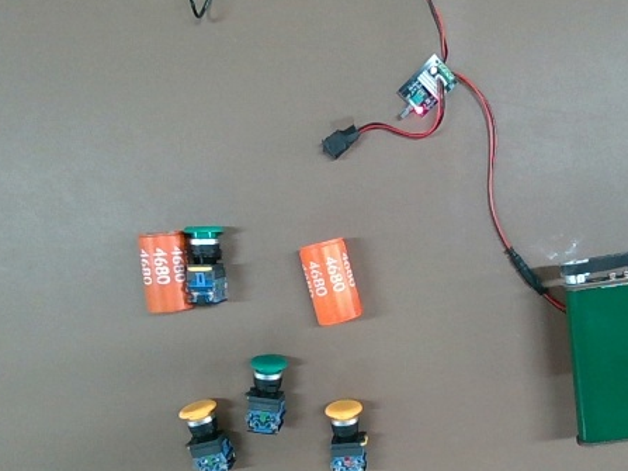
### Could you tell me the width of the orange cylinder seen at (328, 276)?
0.044 m.

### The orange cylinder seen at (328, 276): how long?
0.080 m.

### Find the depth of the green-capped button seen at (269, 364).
0.562 m.

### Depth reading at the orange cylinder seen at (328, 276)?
0.529 m.

